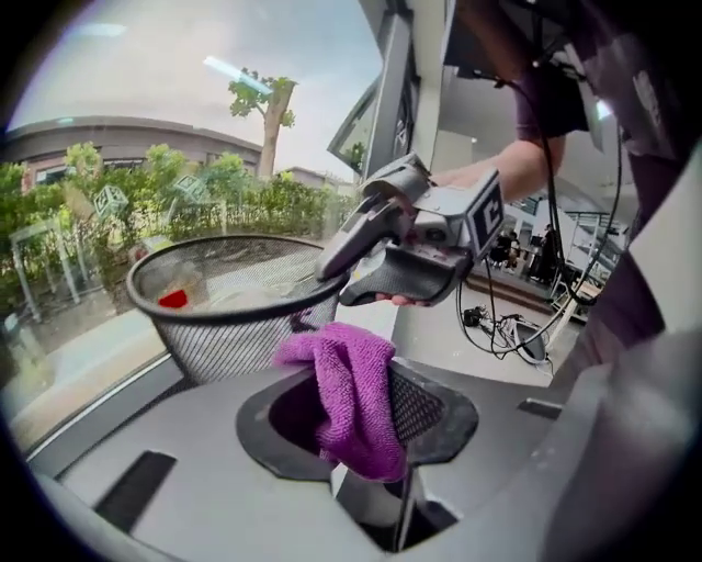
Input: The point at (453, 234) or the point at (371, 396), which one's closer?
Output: The point at (371, 396)
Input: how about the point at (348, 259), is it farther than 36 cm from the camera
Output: Nope
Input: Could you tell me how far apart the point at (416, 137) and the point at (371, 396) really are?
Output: About 196.8 cm
